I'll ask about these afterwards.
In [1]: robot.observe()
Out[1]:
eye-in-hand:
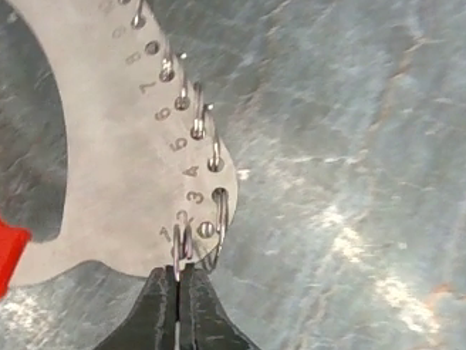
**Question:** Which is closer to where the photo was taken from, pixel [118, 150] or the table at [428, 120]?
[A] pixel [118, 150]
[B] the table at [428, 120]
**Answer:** A

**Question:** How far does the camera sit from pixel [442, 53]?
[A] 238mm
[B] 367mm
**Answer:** A

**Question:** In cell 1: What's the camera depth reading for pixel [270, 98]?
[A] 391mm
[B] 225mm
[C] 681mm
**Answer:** B

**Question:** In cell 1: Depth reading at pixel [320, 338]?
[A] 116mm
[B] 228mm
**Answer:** B

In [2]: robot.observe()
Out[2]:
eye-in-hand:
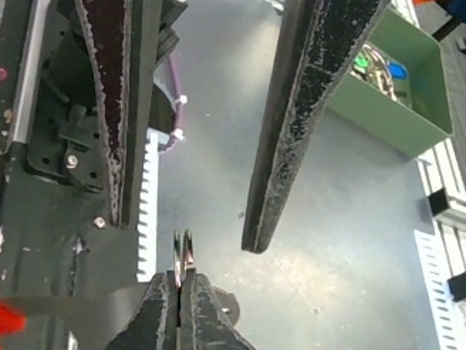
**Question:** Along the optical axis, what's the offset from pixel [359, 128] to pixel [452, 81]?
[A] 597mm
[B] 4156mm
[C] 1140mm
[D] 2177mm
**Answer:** D

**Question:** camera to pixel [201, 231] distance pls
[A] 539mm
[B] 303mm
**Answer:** A

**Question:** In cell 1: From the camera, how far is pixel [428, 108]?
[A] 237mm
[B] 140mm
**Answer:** A

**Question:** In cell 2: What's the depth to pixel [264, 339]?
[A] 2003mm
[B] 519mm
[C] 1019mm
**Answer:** B

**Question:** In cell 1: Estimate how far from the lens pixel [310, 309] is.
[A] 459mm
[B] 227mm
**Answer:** B

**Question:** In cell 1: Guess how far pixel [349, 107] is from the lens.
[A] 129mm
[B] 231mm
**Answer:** B

